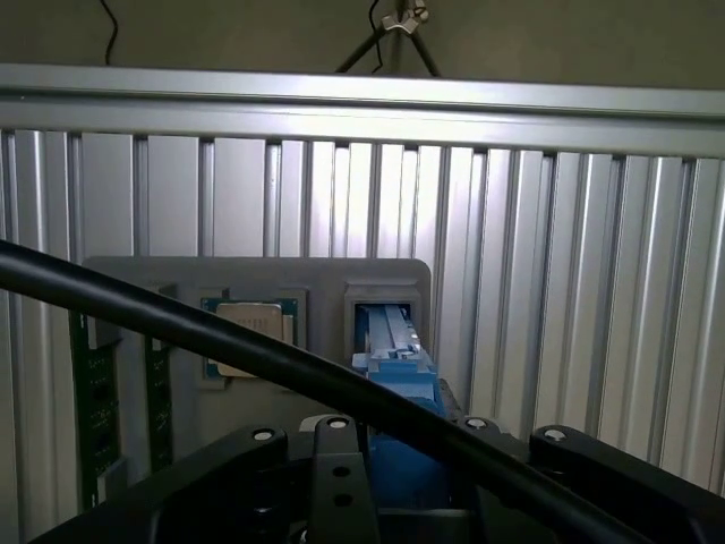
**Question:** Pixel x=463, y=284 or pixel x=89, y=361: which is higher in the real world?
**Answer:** Pixel x=89, y=361

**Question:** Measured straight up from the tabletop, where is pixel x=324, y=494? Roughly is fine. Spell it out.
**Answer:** Nineteen centimetres

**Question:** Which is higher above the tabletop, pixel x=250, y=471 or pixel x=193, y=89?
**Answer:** Pixel x=250, y=471

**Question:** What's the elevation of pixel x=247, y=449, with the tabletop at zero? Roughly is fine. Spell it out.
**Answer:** Seventeen centimetres

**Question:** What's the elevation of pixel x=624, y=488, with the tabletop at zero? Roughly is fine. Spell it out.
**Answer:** Eighteen centimetres

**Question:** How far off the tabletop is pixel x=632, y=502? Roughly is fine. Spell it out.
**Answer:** Eighteen centimetres

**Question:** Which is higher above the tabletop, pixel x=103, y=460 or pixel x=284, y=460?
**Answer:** Pixel x=284, y=460

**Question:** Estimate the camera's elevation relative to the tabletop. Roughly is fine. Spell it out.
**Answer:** Twenty-six centimetres

